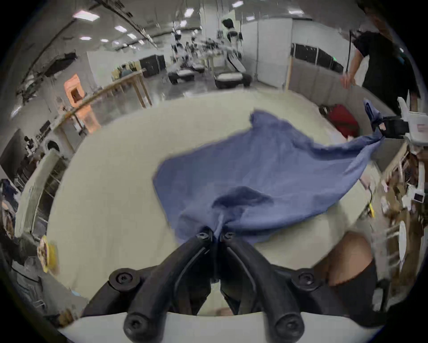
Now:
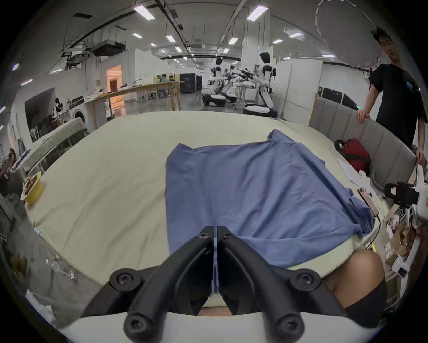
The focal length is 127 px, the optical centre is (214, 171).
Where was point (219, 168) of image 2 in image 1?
[210, 182]
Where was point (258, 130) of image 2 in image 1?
[237, 112]
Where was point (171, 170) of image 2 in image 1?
[165, 198]
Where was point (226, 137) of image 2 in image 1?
[206, 133]
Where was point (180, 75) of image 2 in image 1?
[140, 61]
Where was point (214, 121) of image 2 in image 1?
[188, 113]
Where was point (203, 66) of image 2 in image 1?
[162, 44]
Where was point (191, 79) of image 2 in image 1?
[152, 61]
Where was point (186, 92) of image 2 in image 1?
[150, 74]
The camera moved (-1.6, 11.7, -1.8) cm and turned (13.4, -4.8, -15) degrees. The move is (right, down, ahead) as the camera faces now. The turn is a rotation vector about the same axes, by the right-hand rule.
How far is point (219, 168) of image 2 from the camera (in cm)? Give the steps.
In image 1: (210, 182)
Lens distortion: small
Without the rotation = (210, 182) rotated by (-13.4, 4.8, 15) degrees = (214, 213)
Shift in y = 213 - 168 = 45 px
Pixels from centre = 213 - 171 = 42 px
Depth = (focal length × move down - pixels from centre × move ahead) / shift = (127 × 11.7 - 42 × (-1.8)) / 45 = (1485.9 - (-75.6)) / 45 = 1561.5 / 45 = 34.7 cm
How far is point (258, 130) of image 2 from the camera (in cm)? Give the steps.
In image 1: (237, 112)
Lens distortion: too large to triangulate
Depth ≈ 66.4 cm
